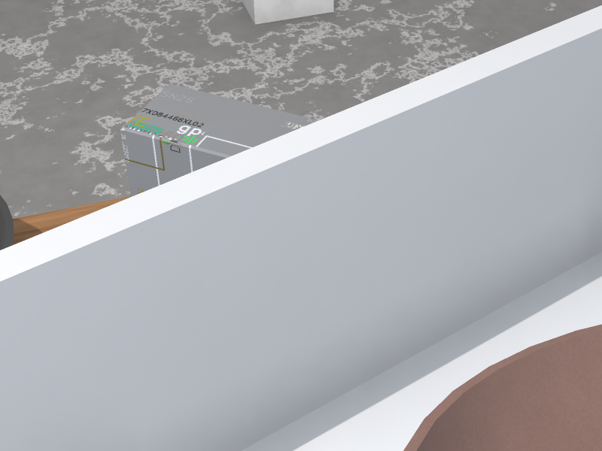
farther from camera: pixel (341, 65) or pixel (363, 186)? Reply in plain English.

Pixel (341, 65), it's more distant.

Who's farther from the camera here, pixel (159, 167) or pixel (178, 216)? Reply in plain English.

Pixel (159, 167) is the more distant one.

Let me check the distance from pixel (469, 115) to pixel (363, 186). Reply in plain English.

I'd say 0.045 meters.

